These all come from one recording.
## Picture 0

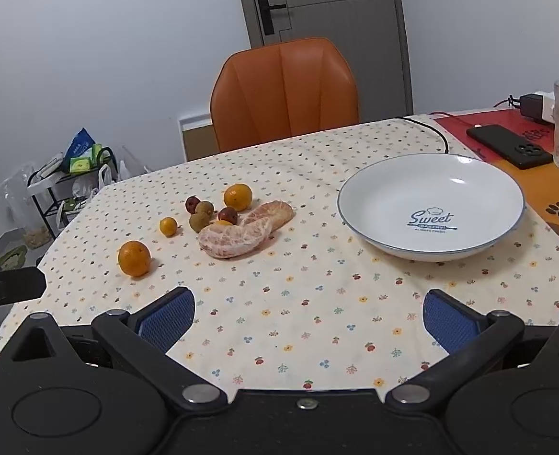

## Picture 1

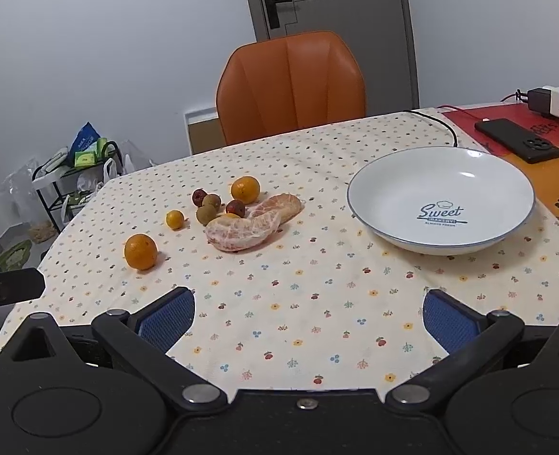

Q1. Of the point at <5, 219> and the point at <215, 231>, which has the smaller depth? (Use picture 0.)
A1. the point at <215, 231>

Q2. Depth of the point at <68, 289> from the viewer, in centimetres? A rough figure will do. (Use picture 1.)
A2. 42 cm

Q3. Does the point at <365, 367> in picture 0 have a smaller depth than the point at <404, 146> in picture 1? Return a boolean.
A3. true

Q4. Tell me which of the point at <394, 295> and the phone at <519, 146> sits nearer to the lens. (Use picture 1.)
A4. the point at <394, 295>

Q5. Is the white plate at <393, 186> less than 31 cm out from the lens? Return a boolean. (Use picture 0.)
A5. false

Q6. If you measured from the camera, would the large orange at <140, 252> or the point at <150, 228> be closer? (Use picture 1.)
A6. the large orange at <140, 252>

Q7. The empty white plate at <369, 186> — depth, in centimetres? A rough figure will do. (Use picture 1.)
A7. 41 cm

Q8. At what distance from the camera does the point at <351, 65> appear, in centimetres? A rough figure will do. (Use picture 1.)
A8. 100 cm

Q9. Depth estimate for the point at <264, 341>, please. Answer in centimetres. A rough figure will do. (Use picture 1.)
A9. 29 cm

